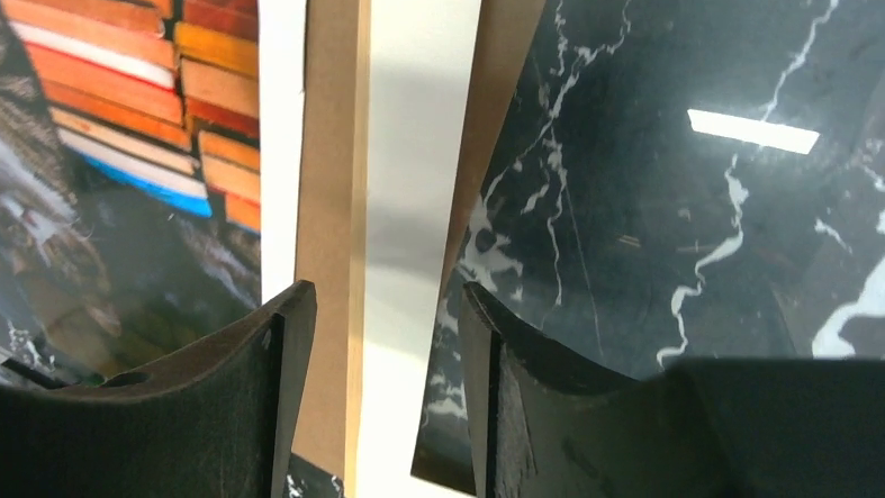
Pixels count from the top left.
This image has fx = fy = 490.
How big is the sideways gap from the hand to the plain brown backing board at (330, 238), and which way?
My estimate is 2.1 cm to the left.
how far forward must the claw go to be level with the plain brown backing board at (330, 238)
About 3.3 cm, forward only.
